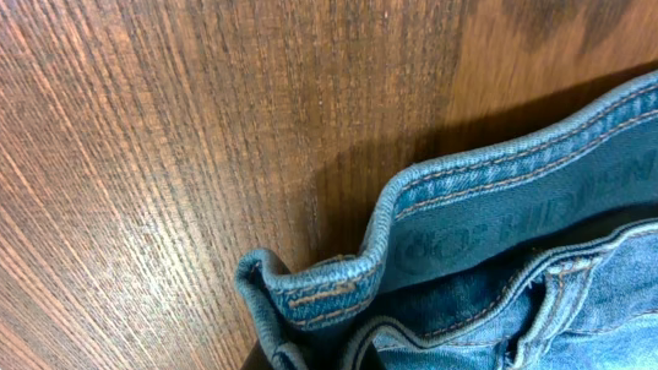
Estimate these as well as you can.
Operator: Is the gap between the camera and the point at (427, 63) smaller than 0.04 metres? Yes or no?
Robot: No.
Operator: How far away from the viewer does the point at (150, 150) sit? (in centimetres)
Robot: I'd say 8.9 centimetres.
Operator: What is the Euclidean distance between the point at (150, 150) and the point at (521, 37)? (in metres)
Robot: About 0.083 metres.
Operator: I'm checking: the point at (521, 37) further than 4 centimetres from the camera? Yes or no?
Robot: Yes.
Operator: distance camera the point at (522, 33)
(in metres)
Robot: Approximately 0.081 metres.
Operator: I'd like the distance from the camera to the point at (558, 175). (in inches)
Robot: Roughly 3.5 inches.
